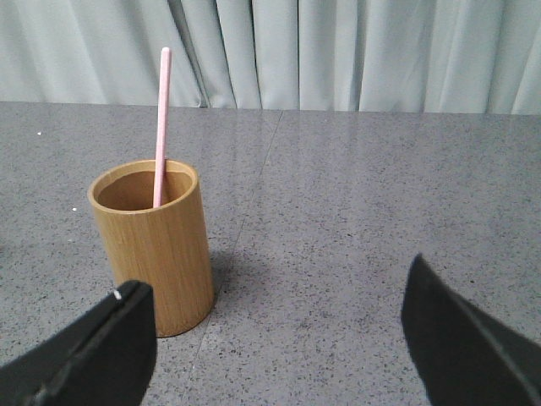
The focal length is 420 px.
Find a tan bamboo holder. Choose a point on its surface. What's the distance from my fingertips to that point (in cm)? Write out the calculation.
Where the fingertips would meet: at (278, 307), depth: about 11.7 cm
Tan bamboo holder: at (156, 247), depth: about 30.6 cm
Forward = object depth - fingertip depth = 30.6 - 11.7 = 18.9 cm
Right of the fingertips: about -8.4 cm
Down from the fingertips: about 0.8 cm
Distance = sqrt(forward^2 + right^2 + down^2) = sqrt(18.9^2 + (-8.4)^2 + 0.8^2) = 20.7 cm
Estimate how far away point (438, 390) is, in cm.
9.5
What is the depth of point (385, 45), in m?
0.69
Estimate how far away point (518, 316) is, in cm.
36.2
